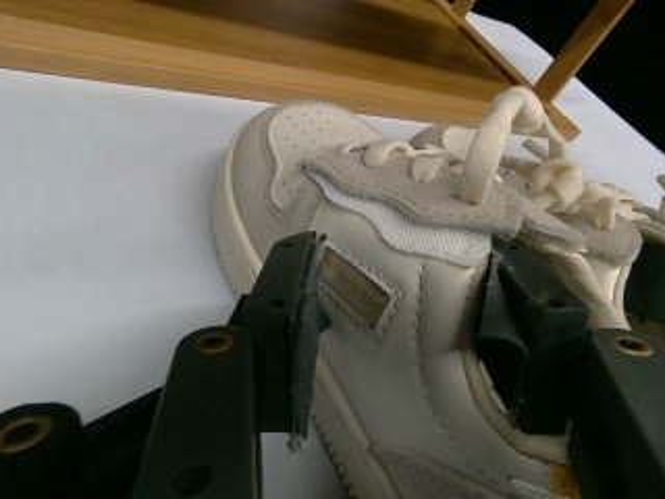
- the spot at (566,335) range from camera: 72 millimeters
- foreground pick, the spot at (497,221) vs the spot at (451,121): the spot at (497,221)
- range to the spot at (154,67): 191 millimeters
- the spot at (163,258) depth (from camera): 142 millimeters
- the spot at (474,400) or the spot at (258,221) in front: the spot at (474,400)
